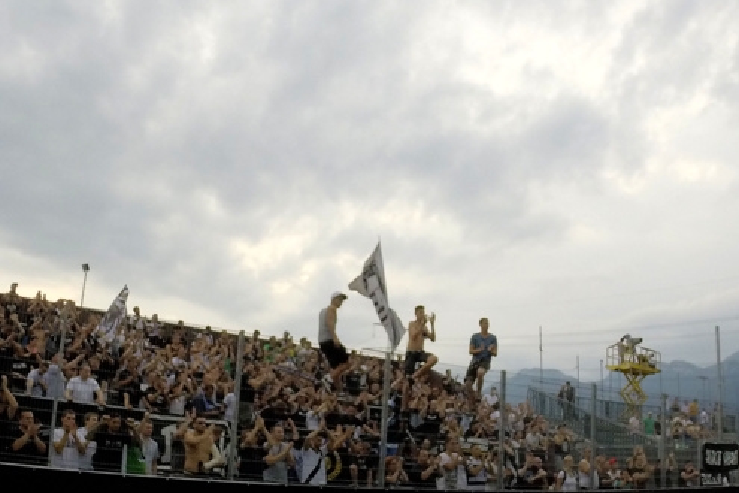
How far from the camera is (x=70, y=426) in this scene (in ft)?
32.0

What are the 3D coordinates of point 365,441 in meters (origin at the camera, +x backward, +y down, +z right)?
(-12.57, 3.06, -0.09)

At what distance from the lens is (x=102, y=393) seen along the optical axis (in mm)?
10740

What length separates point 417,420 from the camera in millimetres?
13370

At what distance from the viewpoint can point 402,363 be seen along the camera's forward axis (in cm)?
1452

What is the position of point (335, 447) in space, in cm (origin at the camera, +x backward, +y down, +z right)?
(-1202, 304, -52)

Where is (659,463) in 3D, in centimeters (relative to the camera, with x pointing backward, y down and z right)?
(-1933, 499, 643)

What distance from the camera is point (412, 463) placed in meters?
13.1

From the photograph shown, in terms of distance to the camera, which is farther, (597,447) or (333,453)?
(597,447)

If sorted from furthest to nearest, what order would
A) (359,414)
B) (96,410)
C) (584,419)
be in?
1. (584,419)
2. (359,414)
3. (96,410)

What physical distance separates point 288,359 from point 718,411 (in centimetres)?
1433

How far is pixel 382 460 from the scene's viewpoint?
490 inches

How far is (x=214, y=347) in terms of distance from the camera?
49.7ft

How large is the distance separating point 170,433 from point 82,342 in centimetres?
299

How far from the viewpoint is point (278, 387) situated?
485 inches

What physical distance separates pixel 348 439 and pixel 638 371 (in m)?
30.9

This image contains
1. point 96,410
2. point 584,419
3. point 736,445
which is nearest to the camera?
point 96,410

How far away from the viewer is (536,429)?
52.1ft

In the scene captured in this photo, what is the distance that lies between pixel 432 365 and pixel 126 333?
18.7 ft

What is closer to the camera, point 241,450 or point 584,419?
point 241,450

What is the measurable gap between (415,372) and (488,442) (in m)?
1.80

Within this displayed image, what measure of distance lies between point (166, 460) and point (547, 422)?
8524 millimetres

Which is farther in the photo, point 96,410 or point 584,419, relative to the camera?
point 584,419
